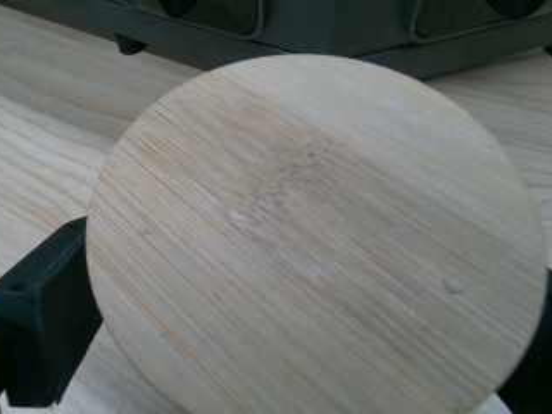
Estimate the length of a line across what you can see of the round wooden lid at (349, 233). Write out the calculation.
Physical size ≈ 6.2 cm
Endpoints: (88, 235), (540, 232)
Size in pixels = sqrt((540 - 88)^2 + (235 - 232)^2) = 452 px
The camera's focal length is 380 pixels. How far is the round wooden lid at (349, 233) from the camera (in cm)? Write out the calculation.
Distance from the camera = focal length * physical size / size in pixels = 380 * 6.2 / 452 = 5.2 cm
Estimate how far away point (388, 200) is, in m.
0.06
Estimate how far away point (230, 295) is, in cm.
4.8
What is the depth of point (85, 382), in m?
0.13
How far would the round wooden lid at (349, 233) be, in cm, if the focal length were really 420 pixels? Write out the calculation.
Distance from the camera = focal length * physical size / size in pixels = 420 * 6.2 / 452 = 5.8 cm
